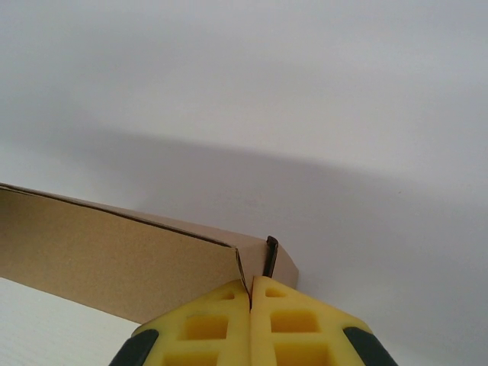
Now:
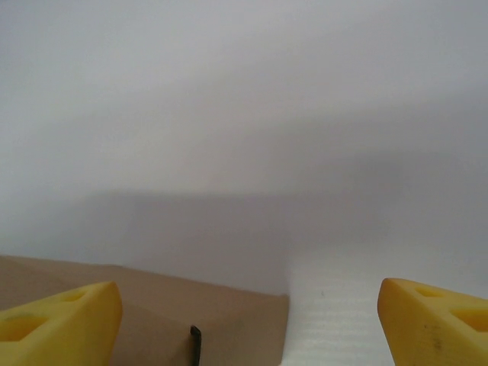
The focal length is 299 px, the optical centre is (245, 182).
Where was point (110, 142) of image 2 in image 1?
[152, 116]
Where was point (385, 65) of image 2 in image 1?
[459, 142]
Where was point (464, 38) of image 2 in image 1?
out of view
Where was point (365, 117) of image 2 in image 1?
[428, 185]
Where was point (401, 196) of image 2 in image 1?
[447, 273]
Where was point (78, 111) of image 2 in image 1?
[126, 73]
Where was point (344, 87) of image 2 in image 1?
[413, 148]
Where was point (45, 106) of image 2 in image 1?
[90, 55]
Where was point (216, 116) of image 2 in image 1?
[275, 130]
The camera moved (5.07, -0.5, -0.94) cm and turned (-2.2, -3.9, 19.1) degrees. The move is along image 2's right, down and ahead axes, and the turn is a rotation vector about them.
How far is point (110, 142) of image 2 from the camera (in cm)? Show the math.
Match in image 1: (152, 116)
Lens distortion: small
With the camera's turn undone = (152, 116) rotated by (2.2, 3.9, -19.1) degrees = (155, 136)
Shift in x = 155 − 110 = 45 px
Pixels from centre = 155 − 245 = -90 px
Depth = (focal length × move right − pixels from centre × move ahead) / shift = (299 × 5.07 − (-90) × (-0.94)) / 45 = (1515.93 − 84.6) / 45 = 1431.33 / 45 = 31.8 cm
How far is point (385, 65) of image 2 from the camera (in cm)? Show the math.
Match in image 1: (459, 142)
Lens distortion: small
With the camera's turn undone = (459, 142) rotated by (2.2, 3.9, -19.1) degrees = (465, 52)
Shift in x = 465 − 385 = 80 px
Pixels from centre = 465 − 245 = 220 px
Depth = (focal length × move right − pixels from centre × move ahead) / shift = (299 × 5.07 − 220 × (-0.94)) / 80 = (1515.93 − (-206.8)) / 80 = 1722.73 / 80 = 21.5 cm
